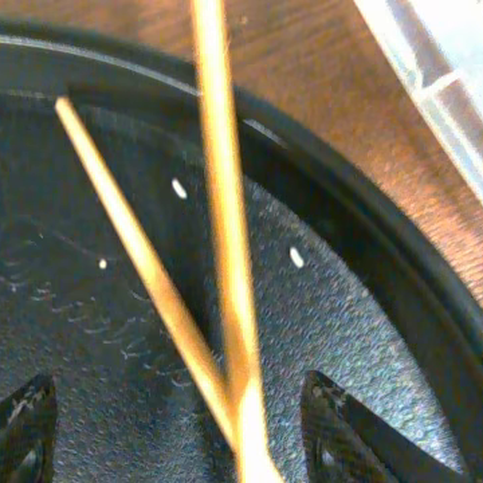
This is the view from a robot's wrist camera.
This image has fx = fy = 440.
The forward distance from the fingertips along the approach axis to the chopstick at pixel 176,317 is 3.9 centimetres.
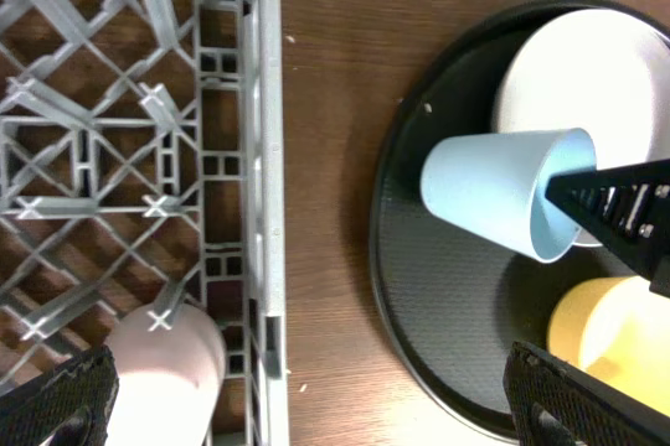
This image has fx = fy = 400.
The forward distance from the fingertips along the approach axis to the round yellow bowl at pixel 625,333 is 20.2 centimetres.
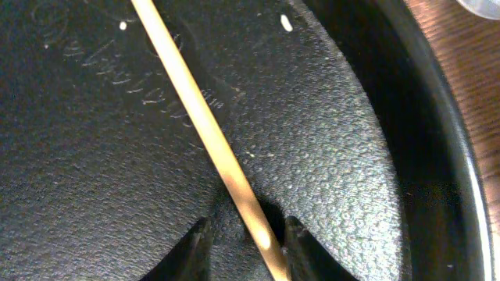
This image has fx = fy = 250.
The forward distance from the fingertips along the approach axis to the chopstick is 1.9 centimetres.
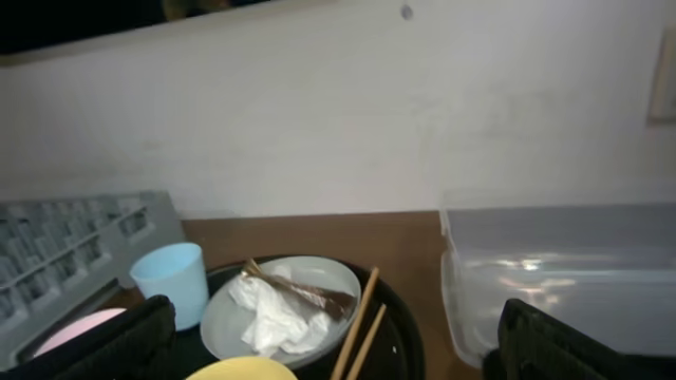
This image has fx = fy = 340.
The forward distance from the fingertips along the approach axis to the round tray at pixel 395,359 is 15.9 centimetres.
